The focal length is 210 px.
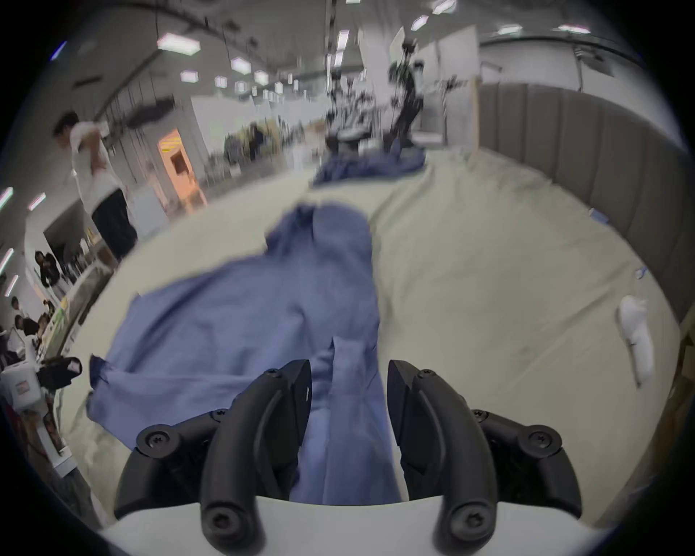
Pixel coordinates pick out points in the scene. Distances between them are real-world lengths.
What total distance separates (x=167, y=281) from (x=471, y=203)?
0.711 m

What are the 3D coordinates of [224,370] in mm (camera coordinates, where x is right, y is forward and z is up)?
(-139, 193, -104)

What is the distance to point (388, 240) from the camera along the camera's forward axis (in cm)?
30.5

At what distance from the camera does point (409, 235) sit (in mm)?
305

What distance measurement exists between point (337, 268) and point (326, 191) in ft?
1.167

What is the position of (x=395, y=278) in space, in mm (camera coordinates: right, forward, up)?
(59, 247, 0)

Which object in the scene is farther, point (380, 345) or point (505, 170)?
point (505, 170)

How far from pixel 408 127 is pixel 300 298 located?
252.2 centimetres

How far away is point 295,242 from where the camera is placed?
329 millimetres

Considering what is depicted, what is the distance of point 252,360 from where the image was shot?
0.646 feet

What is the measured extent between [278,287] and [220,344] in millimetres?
109

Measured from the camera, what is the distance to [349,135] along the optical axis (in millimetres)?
3087

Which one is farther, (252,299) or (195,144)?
(195,144)

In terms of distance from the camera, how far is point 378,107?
8.868ft

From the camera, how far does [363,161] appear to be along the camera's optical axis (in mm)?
532

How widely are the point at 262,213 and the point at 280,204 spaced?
5.5cm

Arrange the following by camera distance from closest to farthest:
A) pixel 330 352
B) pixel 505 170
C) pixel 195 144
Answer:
pixel 330 352
pixel 505 170
pixel 195 144

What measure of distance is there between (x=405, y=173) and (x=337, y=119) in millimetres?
3551

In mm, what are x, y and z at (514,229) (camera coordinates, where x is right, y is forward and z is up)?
(282, 268, 83)

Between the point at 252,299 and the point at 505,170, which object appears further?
the point at 505,170

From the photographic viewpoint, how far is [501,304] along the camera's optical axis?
0.187 meters

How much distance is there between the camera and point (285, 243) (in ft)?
1.052

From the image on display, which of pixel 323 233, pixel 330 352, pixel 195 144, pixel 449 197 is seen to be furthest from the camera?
pixel 195 144
